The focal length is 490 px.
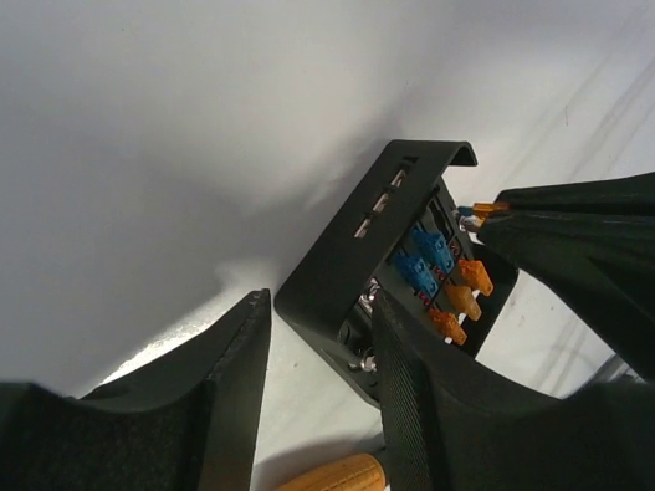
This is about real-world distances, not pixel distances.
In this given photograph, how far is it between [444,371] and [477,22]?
189 millimetres

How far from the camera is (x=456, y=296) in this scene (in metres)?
0.20

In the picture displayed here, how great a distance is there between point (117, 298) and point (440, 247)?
0.356 ft

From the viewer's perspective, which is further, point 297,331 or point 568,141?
point 568,141

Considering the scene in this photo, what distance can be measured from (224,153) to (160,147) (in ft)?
0.07

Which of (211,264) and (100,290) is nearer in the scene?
(100,290)

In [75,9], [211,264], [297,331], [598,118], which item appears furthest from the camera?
[598,118]

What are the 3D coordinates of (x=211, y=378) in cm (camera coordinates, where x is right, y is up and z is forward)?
(-1.9, -2.2, 8.1)

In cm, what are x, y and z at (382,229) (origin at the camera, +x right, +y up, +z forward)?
(1.8, 0.5, 16.2)

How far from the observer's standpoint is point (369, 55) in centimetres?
17.8

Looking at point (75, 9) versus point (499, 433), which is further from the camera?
point (75, 9)

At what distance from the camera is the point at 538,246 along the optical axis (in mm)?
151

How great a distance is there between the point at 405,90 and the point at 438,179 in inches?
1.92

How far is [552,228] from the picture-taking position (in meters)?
0.14

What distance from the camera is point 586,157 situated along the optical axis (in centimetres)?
33.6

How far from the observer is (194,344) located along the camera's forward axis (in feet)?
0.32

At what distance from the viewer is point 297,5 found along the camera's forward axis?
0.15 m

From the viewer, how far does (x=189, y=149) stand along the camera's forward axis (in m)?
0.14

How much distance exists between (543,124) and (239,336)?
246mm

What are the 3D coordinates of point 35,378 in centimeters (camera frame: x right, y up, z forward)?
(-7.4, -3.4, 12.1)

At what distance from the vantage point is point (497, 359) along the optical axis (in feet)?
0.98

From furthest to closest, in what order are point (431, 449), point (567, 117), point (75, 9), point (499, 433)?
point (567, 117) > point (75, 9) > point (431, 449) > point (499, 433)

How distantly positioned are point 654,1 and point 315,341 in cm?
39.3
